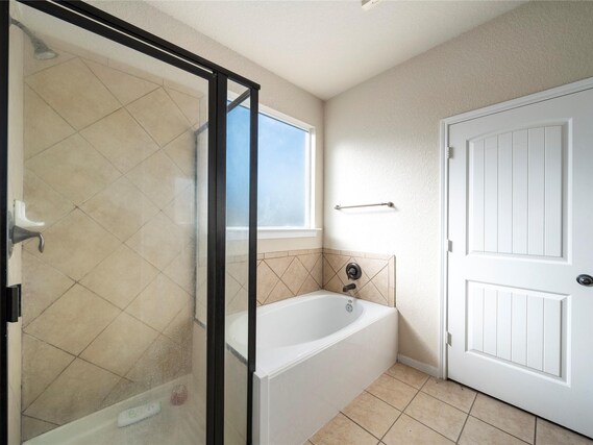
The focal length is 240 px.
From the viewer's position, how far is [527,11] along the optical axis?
1503 millimetres

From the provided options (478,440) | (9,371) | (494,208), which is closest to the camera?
(9,371)

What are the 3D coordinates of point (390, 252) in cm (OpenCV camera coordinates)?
(82, 27, 214)

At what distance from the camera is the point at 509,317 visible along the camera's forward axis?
1593 mm

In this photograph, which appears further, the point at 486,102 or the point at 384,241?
the point at 384,241

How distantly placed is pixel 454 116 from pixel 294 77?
139cm

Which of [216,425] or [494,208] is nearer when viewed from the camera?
[216,425]

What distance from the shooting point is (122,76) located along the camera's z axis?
103 cm

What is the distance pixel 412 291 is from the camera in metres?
2.01

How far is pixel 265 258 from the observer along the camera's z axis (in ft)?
7.05

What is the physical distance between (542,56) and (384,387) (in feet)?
7.75

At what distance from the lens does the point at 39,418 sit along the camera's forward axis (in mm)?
932

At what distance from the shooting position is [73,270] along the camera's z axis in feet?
3.36

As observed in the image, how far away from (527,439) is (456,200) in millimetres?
1418

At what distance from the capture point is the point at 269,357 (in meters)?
1.33

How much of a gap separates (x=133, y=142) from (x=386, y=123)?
1935mm

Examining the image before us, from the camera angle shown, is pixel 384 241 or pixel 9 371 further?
pixel 384 241

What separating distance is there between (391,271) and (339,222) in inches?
27.5

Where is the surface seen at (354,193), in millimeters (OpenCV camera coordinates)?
(567, -284, 2385)

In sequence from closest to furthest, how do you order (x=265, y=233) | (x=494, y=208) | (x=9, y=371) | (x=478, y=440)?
(x=9, y=371), (x=478, y=440), (x=494, y=208), (x=265, y=233)

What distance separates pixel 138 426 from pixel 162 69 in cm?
152

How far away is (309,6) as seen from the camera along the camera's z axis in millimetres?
1532

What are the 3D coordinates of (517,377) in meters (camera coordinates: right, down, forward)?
(1.40, 0.99, 1.56)
